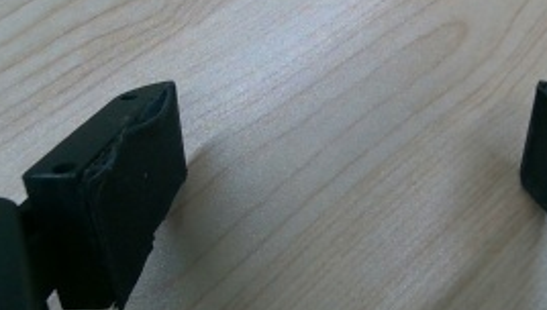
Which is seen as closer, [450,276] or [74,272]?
[74,272]

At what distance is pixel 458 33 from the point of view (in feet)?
0.37

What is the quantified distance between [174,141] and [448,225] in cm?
6.2

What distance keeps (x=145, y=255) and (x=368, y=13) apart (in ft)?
0.27

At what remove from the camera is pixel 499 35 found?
0.367 feet

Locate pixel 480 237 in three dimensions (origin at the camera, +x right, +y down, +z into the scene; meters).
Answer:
(0.046, 0.019, 0.096)

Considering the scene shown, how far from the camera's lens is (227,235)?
0.10 m

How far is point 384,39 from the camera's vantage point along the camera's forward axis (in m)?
0.12

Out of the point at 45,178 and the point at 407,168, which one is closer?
the point at 45,178

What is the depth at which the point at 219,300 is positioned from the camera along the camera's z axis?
0.10 metres

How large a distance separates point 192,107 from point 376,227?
0.176 feet

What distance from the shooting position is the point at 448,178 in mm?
101

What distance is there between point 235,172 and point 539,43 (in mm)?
87

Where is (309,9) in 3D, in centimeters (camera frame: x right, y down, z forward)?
(1.0, -4.0, 12.0)

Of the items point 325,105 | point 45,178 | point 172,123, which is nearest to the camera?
point 45,178

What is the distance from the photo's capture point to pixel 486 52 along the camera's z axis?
0.11m

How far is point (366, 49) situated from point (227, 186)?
0.165ft

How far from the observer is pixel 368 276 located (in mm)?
96

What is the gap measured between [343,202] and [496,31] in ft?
0.21

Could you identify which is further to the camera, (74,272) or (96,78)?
(96,78)

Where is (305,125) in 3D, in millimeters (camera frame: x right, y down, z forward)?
(8, -7, 109)

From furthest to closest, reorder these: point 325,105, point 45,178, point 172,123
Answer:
point 325,105 → point 172,123 → point 45,178

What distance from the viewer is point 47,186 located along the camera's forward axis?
0.07 metres
